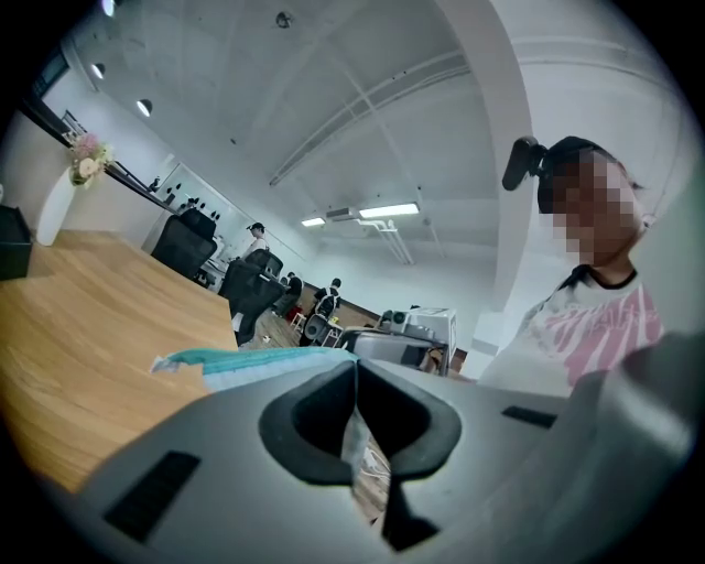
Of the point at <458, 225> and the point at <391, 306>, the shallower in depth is the point at <458, 225>.
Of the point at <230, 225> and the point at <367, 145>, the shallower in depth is the point at <367, 145>.
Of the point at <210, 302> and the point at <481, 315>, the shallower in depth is the point at <210, 302>.
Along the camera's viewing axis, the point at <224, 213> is 4.47 m out.
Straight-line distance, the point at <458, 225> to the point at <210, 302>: 3.40 m.
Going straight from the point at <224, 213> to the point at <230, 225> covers 0.47 m.
